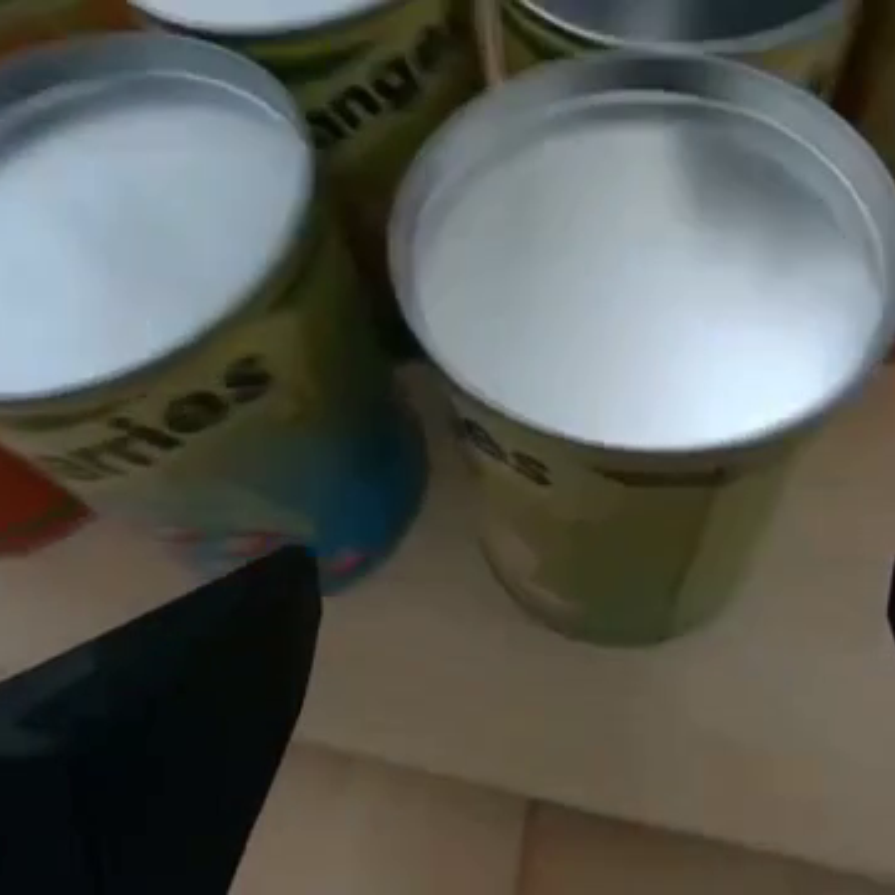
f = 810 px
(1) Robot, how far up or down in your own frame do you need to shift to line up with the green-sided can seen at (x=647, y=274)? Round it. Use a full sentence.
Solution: In the end effector frame, the vertical misalignment between the approach axis and the green-sided can seen at (x=647, y=274) is 0.04 m up.
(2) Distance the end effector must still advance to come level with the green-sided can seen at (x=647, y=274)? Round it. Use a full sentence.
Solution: Projected onto the approach axis, the distance from the fingertips to the green-sided can seen at (x=647, y=274) comes to 0.01 m.
